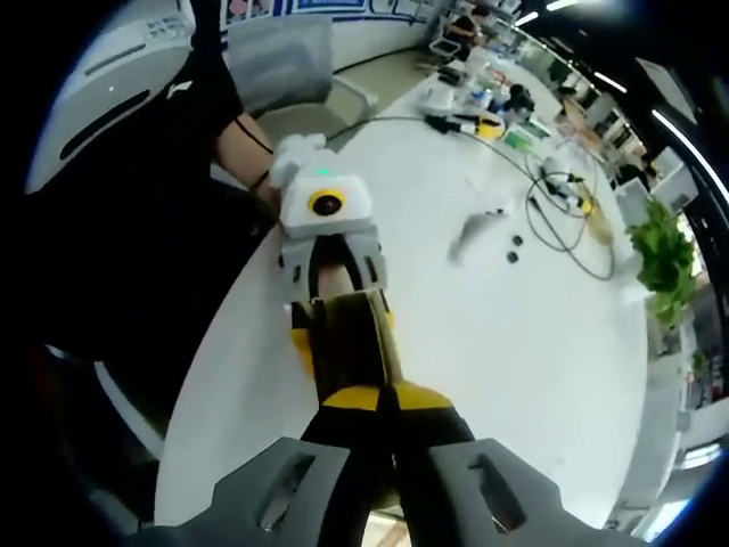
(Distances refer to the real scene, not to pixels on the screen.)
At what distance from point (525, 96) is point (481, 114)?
30.7 cm

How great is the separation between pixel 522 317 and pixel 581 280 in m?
0.27

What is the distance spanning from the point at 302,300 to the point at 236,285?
128 millimetres

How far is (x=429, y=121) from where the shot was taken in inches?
18.56

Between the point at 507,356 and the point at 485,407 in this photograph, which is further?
the point at 507,356

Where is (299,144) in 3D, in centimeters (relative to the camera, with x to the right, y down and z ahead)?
(-6.8, -10.5, 16.7)

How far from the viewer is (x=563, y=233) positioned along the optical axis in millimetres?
468

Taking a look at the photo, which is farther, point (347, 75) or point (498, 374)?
point (347, 75)

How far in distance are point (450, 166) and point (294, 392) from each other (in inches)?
18.07

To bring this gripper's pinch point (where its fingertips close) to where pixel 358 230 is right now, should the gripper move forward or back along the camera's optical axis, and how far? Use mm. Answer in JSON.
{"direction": "forward", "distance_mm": 91}

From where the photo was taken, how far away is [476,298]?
329 millimetres

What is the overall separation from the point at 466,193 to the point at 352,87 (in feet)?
2.69

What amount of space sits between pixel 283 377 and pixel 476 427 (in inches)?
9.88

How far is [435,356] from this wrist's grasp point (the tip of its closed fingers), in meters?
0.17

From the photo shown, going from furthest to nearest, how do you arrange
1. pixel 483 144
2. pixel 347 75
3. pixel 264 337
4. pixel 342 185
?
1. pixel 347 75
2. pixel 483 144
3. pixel 264 337
4. pixel 342 185

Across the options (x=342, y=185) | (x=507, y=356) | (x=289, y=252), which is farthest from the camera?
(x=507, y=356)

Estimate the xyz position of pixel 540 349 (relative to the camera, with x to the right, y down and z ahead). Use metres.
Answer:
(0.261, 0.125, 0.325)

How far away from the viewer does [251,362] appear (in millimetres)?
225

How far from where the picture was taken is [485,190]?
432mm

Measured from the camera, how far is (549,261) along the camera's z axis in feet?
1.35

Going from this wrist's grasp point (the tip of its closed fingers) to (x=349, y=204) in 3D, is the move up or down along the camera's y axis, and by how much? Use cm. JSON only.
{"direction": "up", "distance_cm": 10.9}

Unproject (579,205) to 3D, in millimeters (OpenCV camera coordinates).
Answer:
(580, -202, 518)

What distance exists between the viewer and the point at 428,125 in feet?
1.58

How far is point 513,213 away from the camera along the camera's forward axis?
1.411ft

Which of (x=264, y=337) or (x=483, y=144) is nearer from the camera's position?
(x=264, y=337)

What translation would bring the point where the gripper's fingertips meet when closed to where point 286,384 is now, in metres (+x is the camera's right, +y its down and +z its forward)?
(-0.116, 0.064, 0.100)

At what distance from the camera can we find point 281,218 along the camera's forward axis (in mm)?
179
